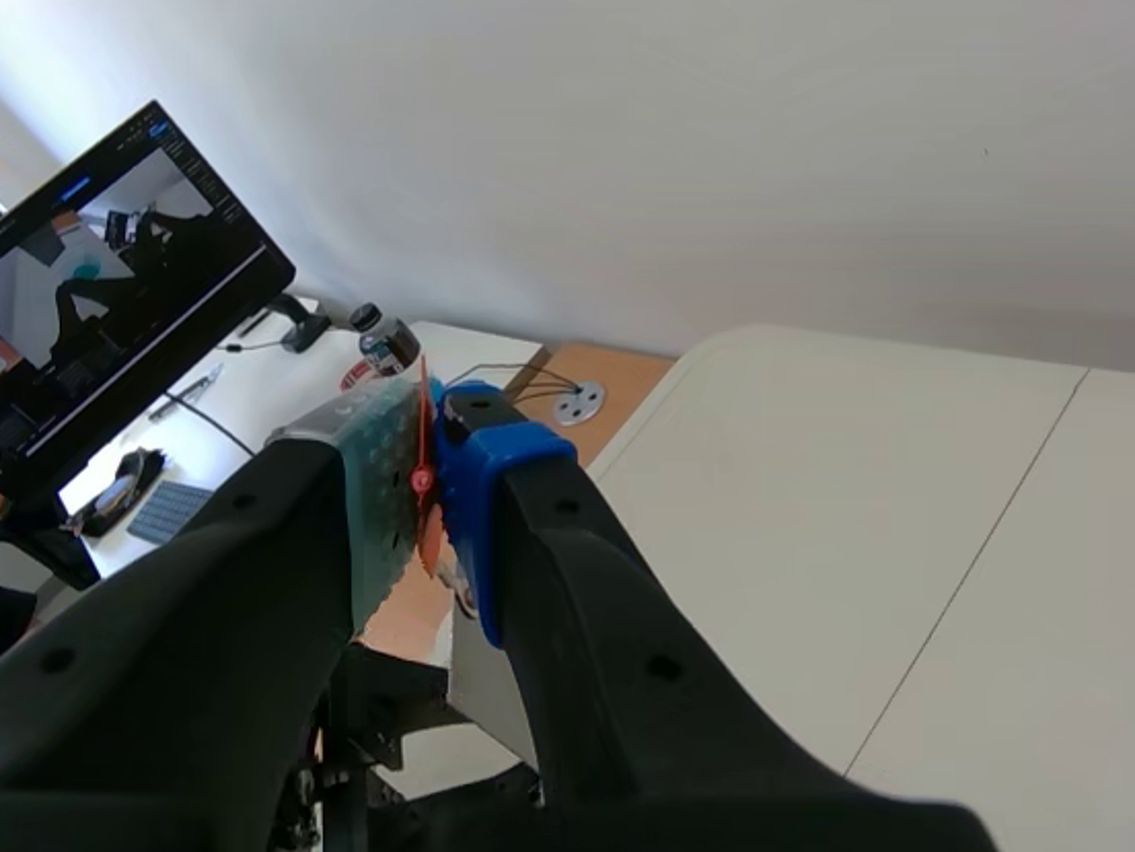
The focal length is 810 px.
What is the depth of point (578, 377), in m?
1.090
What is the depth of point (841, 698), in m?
0.394
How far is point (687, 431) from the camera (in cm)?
58.4
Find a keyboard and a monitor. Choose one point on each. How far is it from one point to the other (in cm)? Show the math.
Keyboard: at (159, 509), depth ≈ 144.5 cm
Monitor: at (46, 334), depth ≈ 127.2 cm
Difference in the image plane ≈ 32.2 cm
Depth difference = 144.5 − 127.2 = 17.3 cm
Straight-line distance = √(difference in the image plane² + depth difference²) = √(32.2² + 17.3²) = 36.6 cm
